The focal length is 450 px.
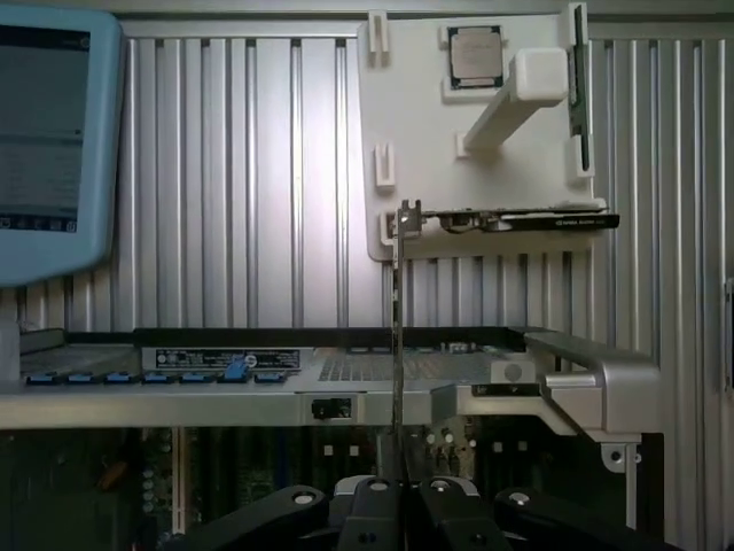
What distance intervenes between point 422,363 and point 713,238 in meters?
0.30

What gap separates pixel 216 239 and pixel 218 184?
0.05 metres

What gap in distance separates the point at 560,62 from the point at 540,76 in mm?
13

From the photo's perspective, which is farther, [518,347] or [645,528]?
[518,347]

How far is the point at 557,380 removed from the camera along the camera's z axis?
234 mm

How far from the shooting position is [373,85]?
387mm

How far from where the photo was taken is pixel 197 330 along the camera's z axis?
37.7 cm

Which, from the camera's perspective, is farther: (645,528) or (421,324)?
(421,324)

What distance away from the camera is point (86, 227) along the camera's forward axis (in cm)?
35.5

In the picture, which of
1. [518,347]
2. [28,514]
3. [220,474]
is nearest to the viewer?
[28,514]

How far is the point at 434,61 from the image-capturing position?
0.39 metres

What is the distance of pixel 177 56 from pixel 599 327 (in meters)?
0.44

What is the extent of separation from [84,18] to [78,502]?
36.5 centimetres

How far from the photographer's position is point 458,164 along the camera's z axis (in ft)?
1.26

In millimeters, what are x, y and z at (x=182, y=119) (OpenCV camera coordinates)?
(-159, -140, 390)

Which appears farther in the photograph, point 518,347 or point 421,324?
point 421,324

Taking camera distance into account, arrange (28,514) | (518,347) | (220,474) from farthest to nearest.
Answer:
(220,474), (518,347), (28,514)

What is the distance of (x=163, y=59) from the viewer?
392mm

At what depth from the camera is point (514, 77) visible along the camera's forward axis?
0.815 feet

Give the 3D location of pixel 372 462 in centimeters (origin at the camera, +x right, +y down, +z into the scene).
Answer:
(0.5, 15.1, 37.5)

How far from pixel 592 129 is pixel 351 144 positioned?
0.21m

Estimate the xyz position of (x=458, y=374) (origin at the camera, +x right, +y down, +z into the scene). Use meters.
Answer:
(0.054, 0.056, 0.267)

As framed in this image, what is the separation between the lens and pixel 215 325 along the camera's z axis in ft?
1.27
